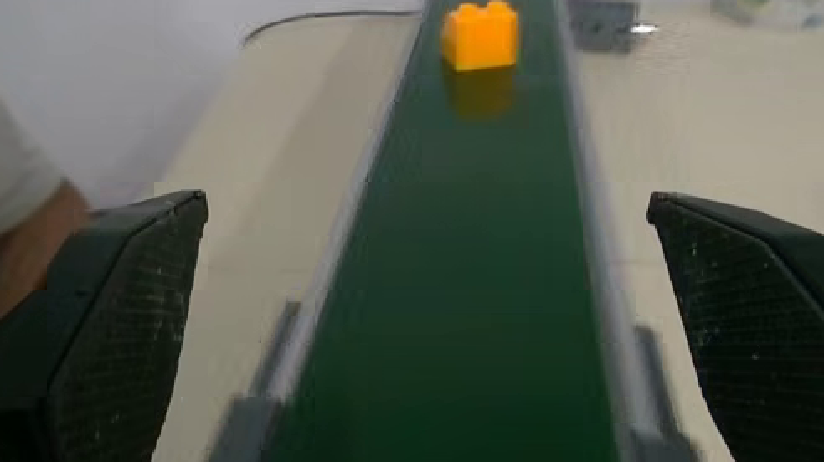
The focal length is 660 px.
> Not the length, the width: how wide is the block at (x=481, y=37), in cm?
3.9 centimetres
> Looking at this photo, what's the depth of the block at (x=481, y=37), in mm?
331 millimetres
